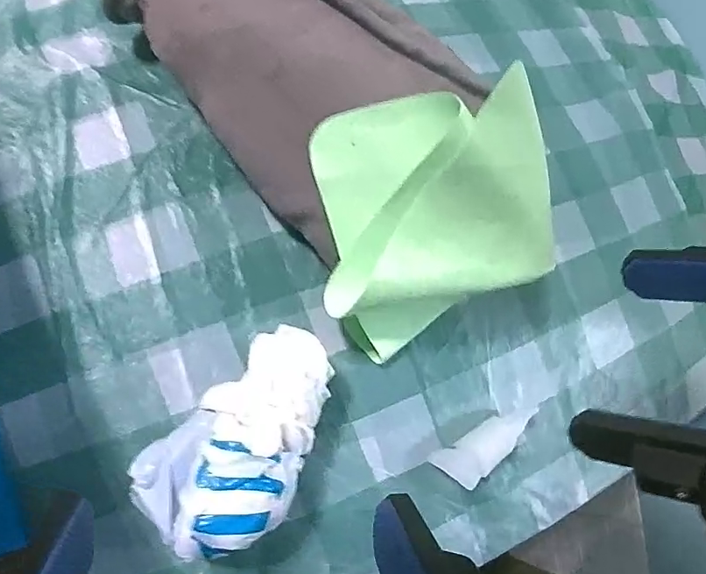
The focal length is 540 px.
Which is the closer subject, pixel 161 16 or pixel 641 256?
pixel 641 256

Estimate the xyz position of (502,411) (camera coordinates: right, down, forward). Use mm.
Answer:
(73, 57, 247)

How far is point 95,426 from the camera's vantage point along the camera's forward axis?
0.194 m

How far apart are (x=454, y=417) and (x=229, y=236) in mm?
129

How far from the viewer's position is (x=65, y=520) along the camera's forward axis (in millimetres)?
84

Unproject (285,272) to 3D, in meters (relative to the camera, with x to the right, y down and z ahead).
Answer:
(-0.029, -0.006, 0.234)

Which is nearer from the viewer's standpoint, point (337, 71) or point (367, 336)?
point (337, 71)

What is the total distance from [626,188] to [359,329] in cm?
21.2

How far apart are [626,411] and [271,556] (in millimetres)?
206

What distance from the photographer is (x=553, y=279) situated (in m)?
0.275

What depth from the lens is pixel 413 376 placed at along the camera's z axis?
23.8cm

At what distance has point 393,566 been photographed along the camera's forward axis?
3.92 inches

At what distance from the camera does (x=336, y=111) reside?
0.198m

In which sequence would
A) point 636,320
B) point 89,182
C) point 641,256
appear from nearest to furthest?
point 641,256
point 89,182
point 636,320

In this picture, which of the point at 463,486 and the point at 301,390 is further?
the point at 463,486

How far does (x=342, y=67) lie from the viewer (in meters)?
0.196

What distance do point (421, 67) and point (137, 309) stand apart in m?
0.153

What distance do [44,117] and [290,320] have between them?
15.5 cm

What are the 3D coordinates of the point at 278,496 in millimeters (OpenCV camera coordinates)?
(-24, 70, 169)

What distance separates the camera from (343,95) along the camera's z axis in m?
0.196

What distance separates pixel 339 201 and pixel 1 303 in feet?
0.490

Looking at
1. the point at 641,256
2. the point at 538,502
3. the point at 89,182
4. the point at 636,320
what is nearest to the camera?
the point at 641,256

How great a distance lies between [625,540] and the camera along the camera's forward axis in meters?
0.590
